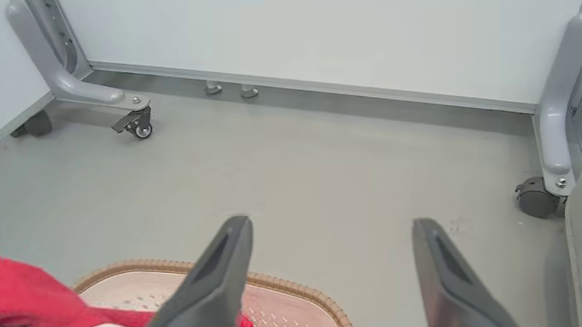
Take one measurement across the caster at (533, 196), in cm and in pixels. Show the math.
Real span ≈ 6.2 cm
Edges: (522, 183), (551, 215)
Span in the image = √((551 − 522)² + (215 − 183)²) = 43 px
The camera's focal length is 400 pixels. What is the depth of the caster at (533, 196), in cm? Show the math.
Depth = focal length × real span ÷ span in the image = 400 × 6.2 ÷ 43 = 57.7 cm
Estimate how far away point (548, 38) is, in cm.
60.7
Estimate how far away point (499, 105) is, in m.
0.702
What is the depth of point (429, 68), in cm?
69.3
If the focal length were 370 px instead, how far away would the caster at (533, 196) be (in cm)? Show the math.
Depth = focal length × real span ÷ span in the image = 370 × 6.2 ÷ 43 = 53.3 cm
